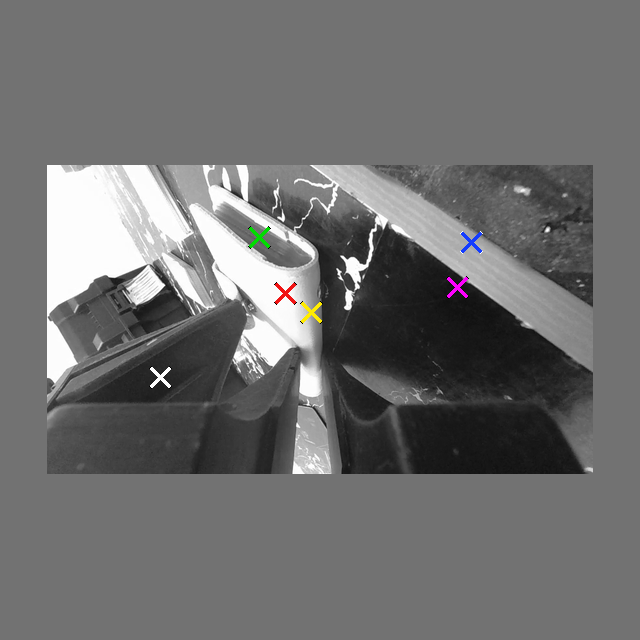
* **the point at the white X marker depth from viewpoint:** 12 centimeters
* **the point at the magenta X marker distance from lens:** 7 centimeters
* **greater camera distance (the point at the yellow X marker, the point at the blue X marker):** the point at the yellow X marker
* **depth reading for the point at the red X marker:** 11 centimeters
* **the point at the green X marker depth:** 12 centimeters
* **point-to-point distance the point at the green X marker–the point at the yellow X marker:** 4 centimeters
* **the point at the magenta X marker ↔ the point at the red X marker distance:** 6 centimeters
